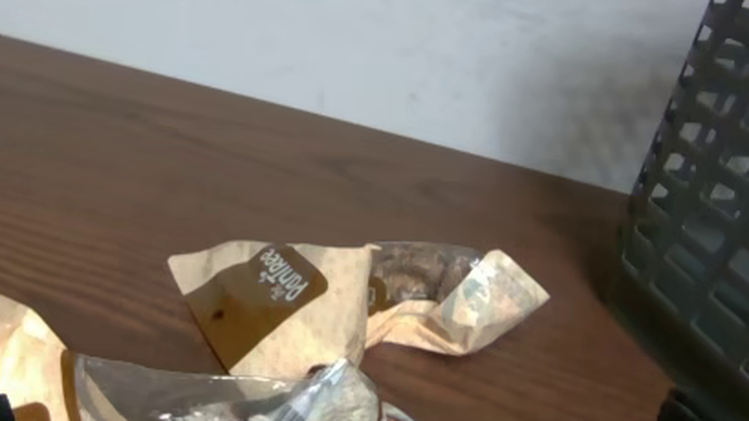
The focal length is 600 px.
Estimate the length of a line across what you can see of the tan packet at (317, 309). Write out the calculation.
True size ≈ 18.8 cm
Edges: (190, 308), (531, 312)
Size in the image = √((531 - 190)² + (312 - 308)²) = 341 px
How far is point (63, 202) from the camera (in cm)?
40.5
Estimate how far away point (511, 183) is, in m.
0.571
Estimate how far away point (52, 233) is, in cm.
37.6
